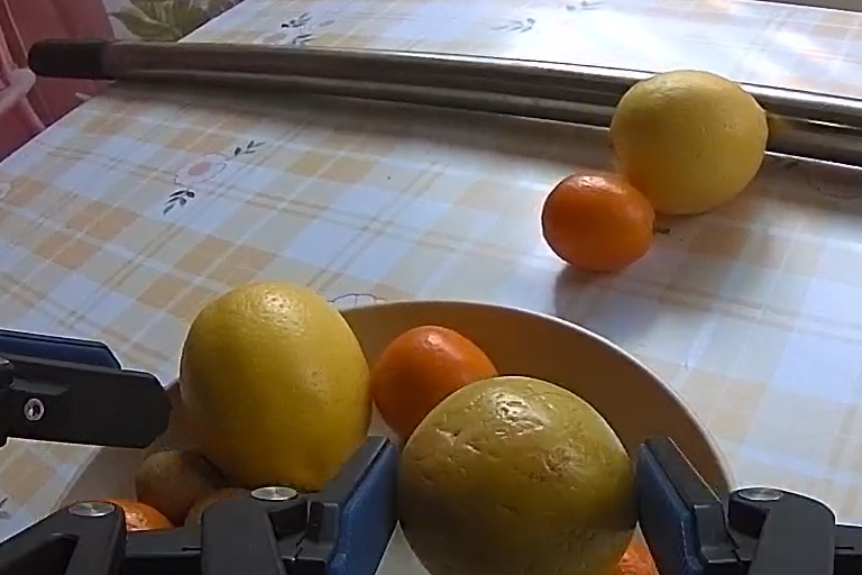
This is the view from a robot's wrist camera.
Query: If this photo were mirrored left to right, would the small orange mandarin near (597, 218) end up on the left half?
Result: yes
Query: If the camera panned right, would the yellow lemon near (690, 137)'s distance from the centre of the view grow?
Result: no
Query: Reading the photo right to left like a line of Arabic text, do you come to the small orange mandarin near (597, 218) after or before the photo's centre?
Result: before
